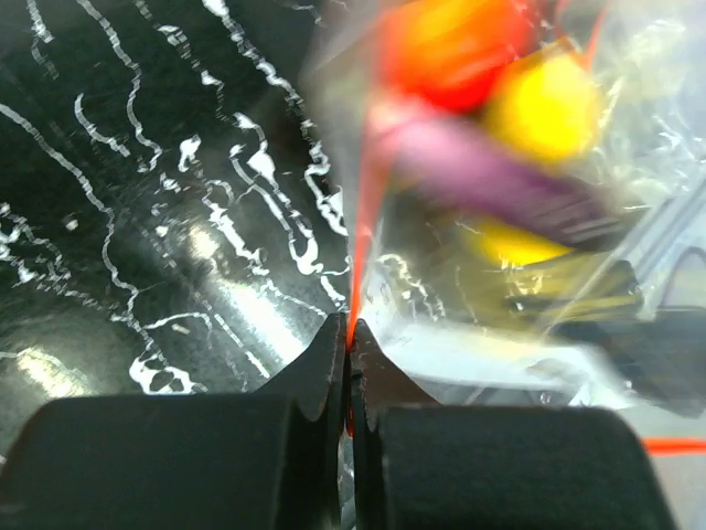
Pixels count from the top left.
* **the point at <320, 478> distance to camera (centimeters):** 6.2
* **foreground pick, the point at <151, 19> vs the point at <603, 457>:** point at <603, 457>
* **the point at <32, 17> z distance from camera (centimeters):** 23.5
